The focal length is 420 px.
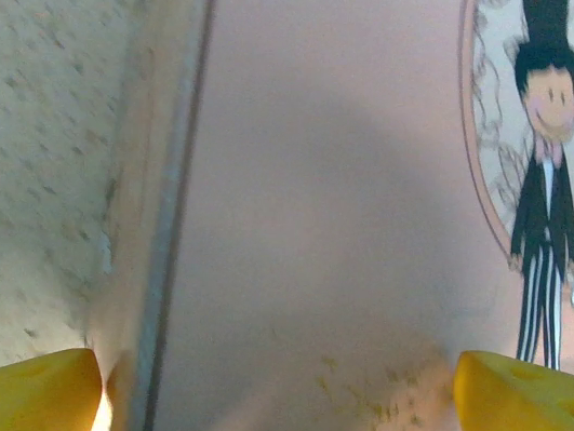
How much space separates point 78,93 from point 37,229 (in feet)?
0.148

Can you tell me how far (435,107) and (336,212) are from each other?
0.034m

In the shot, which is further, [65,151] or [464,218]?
[65,151]

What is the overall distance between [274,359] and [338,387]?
1.7 cm

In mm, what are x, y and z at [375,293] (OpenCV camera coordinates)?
(18, 16, 88)

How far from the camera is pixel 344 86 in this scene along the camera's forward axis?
0.081 metres

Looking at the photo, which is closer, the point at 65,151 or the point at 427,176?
the point at 427,176

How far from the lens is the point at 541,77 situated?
112mm

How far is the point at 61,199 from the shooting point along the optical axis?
5.07 inches

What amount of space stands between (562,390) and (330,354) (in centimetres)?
4.0

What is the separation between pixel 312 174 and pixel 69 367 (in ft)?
0.198

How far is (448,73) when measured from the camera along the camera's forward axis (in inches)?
3.74

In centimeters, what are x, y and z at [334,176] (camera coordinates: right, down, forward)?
(0.9, -0.7, 8.2)

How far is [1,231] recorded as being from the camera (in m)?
0.120

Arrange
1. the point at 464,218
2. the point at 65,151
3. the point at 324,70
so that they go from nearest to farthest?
the point at 324,70, the point at 464,218, the point at 65,151

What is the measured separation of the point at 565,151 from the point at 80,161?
14.3cm

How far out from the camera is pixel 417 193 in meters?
0.092

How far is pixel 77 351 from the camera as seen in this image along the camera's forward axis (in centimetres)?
8.5

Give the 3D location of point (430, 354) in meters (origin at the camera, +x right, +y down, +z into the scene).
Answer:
(0.033, 0.032, 0.096)

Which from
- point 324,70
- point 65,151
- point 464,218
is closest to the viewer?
point 324,70

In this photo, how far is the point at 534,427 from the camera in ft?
0.219

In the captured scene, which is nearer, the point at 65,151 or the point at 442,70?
the point at 442,70

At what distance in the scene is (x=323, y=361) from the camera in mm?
83
